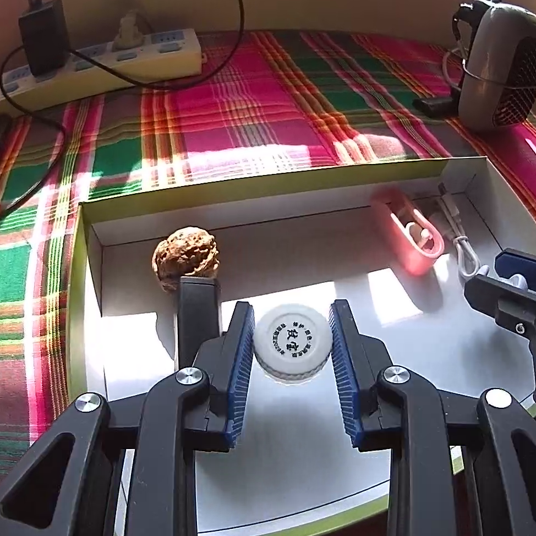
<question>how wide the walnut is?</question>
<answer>20 mm</answer>
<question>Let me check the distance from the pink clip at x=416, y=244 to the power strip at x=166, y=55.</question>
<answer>259 mm</answer>
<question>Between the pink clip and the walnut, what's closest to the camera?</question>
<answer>The walnut</answer>
